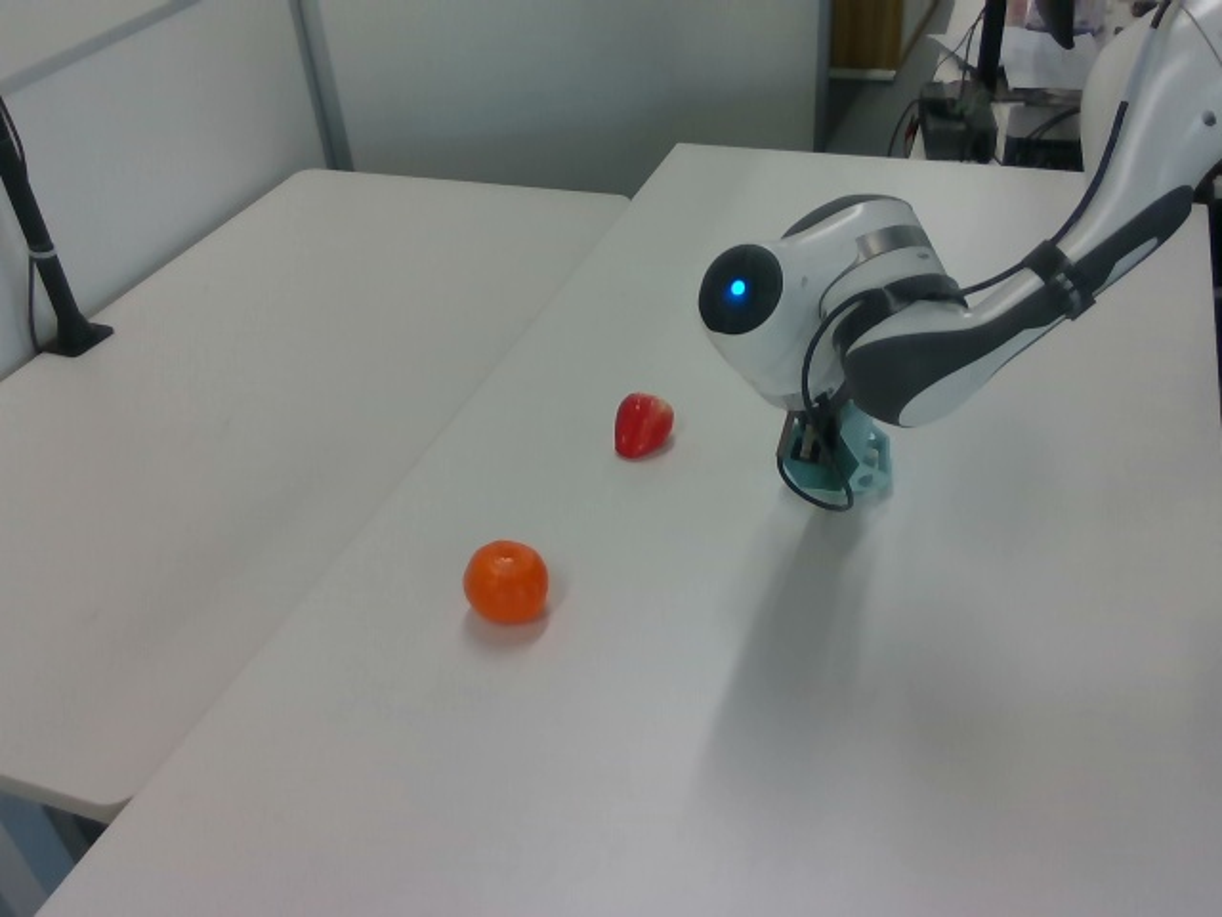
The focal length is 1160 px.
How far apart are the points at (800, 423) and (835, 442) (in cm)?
6.7
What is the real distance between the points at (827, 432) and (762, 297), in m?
0.294
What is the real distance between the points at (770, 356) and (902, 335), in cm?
10.0
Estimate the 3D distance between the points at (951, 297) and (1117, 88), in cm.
17.0
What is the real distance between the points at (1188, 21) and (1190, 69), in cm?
3.3
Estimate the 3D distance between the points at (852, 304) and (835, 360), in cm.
10.4
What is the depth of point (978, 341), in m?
0.803
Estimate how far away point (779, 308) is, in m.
0.830
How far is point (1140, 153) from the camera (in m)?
0.765
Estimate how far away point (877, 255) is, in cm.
84.0
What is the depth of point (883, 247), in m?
0.840
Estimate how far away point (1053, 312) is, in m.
0.801
